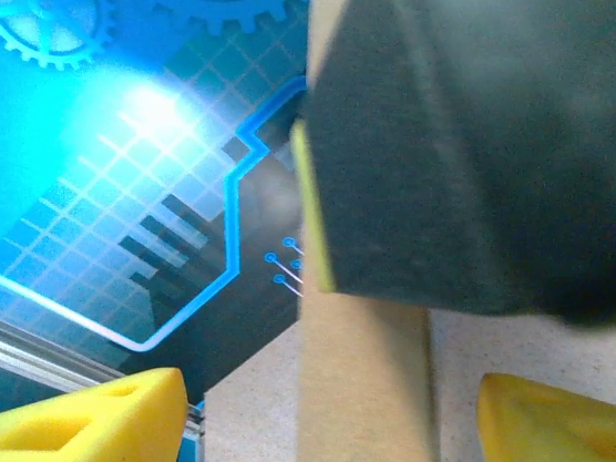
Question: Depth of point (318, 160) from the viewer?
(1) 36 mm
(2) 74 mm
Answer: (2)

Question: please estimate depth for point (263, 121)
(1) 534 mm
(2) 153 mm
(3) 286 mm
Answer: (1)

Question: quick check: the cardboard strip at (365, 402) or point (12, 37) closer to cam?
(1) point (12, 37)
(2) the cardboard strip at (365, 402)
Answer: (2)

Question: When you look at this picture and think about how far things are from the camera, which would you say is nearer, point (106, 135) or point (206, 460)?
(1) point (206, 460)
(2) point (106, 135)
Answer: (2)

Question: What's the depth of point (198, 379) in this frame?
(1) 399 mm
(2) 749 mm
Answer: (2)

